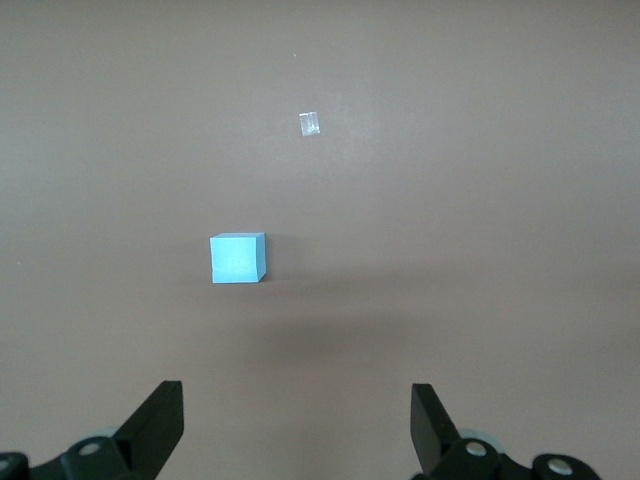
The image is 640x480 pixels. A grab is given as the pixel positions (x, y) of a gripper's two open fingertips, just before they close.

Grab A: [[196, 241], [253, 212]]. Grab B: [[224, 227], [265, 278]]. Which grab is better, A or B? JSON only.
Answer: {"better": "B", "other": "slips"}

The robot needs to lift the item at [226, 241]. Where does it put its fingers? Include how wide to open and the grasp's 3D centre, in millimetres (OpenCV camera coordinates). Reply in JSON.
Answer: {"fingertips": [[238, 284], [242, 226]], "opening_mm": 81, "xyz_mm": [-112, 16, 530]}

